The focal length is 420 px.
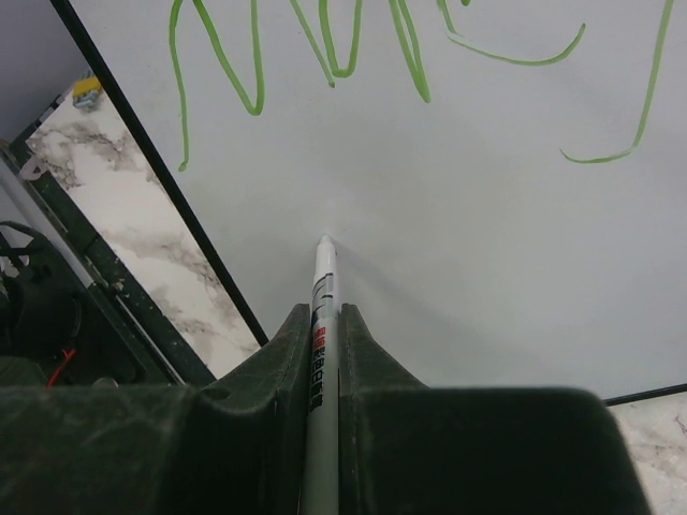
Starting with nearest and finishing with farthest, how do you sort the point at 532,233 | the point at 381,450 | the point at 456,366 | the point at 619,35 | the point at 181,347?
the point at 381,450
the point at 619,35
the point at 532,233
the point at 456,366
the point at 181,347

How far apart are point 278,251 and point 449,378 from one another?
11.8cm

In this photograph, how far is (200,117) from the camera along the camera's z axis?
0.160m

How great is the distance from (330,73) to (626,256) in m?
0.156

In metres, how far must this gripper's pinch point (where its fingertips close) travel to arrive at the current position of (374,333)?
0.072

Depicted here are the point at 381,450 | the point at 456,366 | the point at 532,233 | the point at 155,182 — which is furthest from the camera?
the point at 155,182

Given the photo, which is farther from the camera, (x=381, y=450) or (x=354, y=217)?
(x=354, y=217)

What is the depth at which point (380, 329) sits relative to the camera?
0.214 m

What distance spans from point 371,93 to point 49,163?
44.9 centimetres

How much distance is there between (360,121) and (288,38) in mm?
39

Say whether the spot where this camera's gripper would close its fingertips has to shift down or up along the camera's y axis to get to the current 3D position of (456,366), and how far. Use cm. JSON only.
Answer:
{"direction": "down", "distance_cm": 3.8}

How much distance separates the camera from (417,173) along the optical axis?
172mm

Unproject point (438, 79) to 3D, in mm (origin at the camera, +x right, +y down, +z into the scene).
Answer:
(34, -66, 153)

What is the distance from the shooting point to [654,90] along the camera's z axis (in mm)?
156

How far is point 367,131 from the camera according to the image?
16.3 cm

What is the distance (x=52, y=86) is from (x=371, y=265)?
526mm

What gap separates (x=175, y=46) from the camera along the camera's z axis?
0.483 ft

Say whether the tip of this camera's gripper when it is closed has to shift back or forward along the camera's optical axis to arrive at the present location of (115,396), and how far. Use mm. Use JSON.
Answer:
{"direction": "back", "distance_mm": 115}

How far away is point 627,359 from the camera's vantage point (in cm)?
22.5

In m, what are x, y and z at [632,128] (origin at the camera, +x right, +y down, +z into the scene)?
(0.112, -0.051, 0.163)

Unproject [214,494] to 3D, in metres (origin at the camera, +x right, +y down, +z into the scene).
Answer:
(-0.011, 0.019, 0.034)

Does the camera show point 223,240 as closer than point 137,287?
Yes

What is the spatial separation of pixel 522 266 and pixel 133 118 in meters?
0.177

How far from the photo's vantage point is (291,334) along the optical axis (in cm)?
11.2

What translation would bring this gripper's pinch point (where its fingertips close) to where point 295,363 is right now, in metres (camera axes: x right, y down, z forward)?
(-0.005, 0.003, -0.057)

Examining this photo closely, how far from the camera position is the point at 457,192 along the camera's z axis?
17.7 cm

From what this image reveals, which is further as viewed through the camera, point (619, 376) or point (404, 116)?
point (619, 376)
